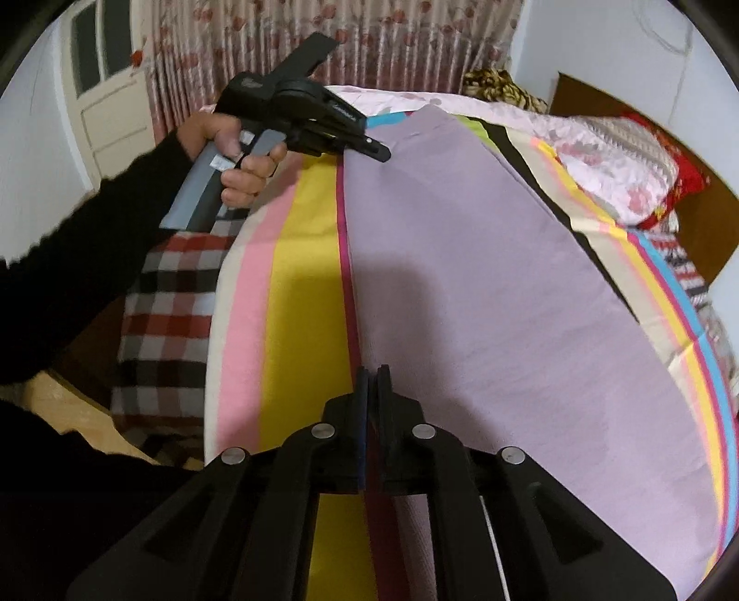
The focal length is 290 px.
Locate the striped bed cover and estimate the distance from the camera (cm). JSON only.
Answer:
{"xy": [300, 259], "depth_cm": 18.5}

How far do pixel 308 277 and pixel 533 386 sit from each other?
5.80 inches

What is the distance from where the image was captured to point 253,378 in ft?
0.435

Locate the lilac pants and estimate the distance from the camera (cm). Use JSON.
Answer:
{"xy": [485, 287], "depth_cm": 16.5}

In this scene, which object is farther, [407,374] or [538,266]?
[538,266]

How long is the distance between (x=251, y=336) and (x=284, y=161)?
9.28 inches

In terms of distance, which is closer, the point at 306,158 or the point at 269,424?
the point at 269,424

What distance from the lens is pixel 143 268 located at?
374mm

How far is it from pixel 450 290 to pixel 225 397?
13.7cm

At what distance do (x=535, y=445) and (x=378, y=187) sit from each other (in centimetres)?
21.4

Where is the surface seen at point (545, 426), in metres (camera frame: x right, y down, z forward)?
(0.090, 0.062, 0.119)

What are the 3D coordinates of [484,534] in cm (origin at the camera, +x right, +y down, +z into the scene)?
(2.3, 4.6, 4.1)

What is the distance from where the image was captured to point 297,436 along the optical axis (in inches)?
2.92

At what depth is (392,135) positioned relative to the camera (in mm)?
271

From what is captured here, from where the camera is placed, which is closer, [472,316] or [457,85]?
[472,316]

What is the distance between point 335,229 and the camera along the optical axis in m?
0.207

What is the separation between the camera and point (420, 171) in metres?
0.228

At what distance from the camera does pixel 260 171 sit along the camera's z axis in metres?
0.195

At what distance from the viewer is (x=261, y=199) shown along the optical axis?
24.2 cm

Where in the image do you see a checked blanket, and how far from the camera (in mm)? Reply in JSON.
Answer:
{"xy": [171, 315], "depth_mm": 360}
